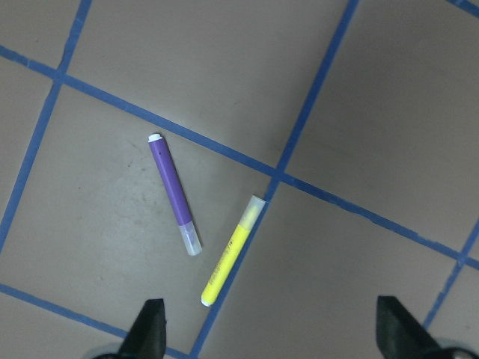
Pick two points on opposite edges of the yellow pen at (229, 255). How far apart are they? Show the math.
True size ≈ 13.3 cm
Opposite edges: (204, 305), (259, 198)
Size in pixels = √((259 − 204)² + (305 − 198)²) = 120 px
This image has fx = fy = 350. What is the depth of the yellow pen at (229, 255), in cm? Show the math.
Distance from the camera = focal length × true size ÷ size in pixels = 350 × 13.3 ÷ 120 = 38.8 cm
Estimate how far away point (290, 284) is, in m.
0.399
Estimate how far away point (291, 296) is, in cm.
40.1
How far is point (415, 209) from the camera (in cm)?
39.2
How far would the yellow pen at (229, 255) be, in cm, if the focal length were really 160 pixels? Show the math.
Distance from the camera = focal length × true size ÷ size in pixels = 160 × 13.3 ÷ 120 = 17.7 cm
